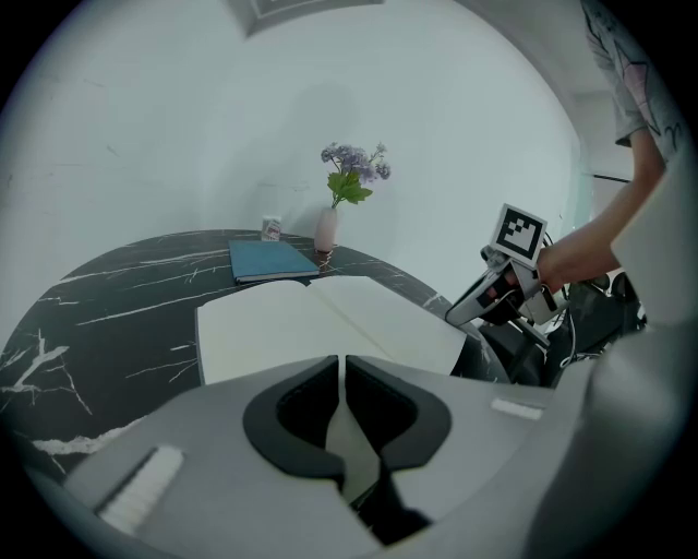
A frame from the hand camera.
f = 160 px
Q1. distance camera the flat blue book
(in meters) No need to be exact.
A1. 0.31

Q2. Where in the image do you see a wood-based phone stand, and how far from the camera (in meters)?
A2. No wood-based phone stand visible.

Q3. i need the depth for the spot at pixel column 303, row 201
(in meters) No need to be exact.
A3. 0.58

